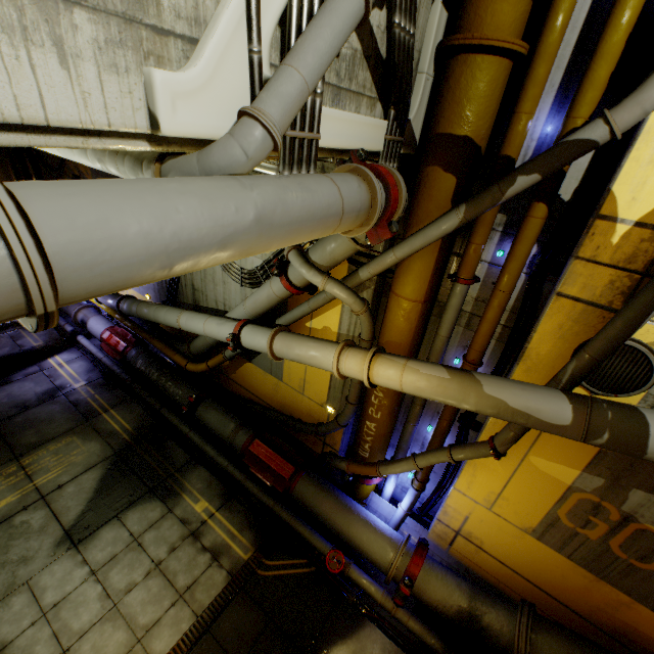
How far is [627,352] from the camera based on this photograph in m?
3.82

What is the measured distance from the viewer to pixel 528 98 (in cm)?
360

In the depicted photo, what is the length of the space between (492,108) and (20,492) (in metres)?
10.9

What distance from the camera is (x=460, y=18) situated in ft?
11.6

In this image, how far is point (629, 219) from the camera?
3.45m

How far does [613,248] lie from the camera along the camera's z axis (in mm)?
3611

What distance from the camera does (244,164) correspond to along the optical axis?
202cm

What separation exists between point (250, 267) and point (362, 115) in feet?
15.1

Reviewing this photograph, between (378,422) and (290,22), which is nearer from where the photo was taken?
(290,22)

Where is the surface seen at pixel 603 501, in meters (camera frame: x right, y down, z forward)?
(3.92, 2.47, 4.64)

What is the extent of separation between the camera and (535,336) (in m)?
4.38

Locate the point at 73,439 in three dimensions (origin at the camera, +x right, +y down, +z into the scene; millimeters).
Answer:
(-6382, 2838, 8219)

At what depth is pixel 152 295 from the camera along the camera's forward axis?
34.4 ft

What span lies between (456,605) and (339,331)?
5.07m

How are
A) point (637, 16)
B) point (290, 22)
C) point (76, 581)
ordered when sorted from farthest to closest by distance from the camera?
1. point (76, 581)
2. point (637, 16)
3. point (290, 22)

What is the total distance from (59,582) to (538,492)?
832 centimetres

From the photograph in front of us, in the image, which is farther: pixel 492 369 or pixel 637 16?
pixel 492 369

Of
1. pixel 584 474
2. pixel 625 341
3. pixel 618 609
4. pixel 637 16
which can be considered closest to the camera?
pixel 637 16

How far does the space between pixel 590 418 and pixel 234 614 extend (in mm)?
6393

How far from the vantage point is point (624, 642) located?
5.23 metres

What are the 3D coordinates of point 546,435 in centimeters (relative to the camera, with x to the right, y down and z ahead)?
(320, 159, 478)

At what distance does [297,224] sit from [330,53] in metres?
1.12

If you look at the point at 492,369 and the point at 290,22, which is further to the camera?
the point at 492,369
